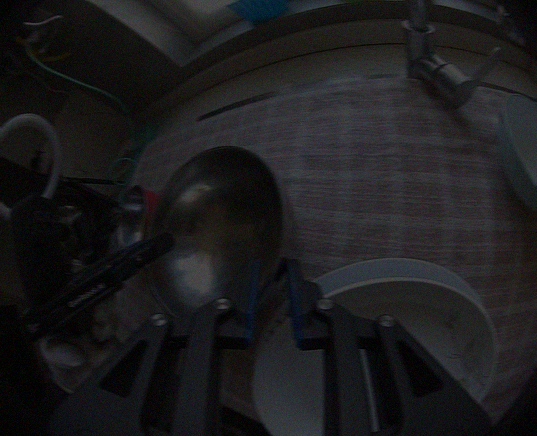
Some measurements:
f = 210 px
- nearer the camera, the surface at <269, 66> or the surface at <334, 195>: The surface at <334, 195>.
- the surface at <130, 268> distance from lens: 130 mm.
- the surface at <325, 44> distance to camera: 263 mm.
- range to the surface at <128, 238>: 283 mm.
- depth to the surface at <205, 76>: 381 mm.
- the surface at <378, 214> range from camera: 158 mm.
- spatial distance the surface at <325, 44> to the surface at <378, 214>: 314 mm.
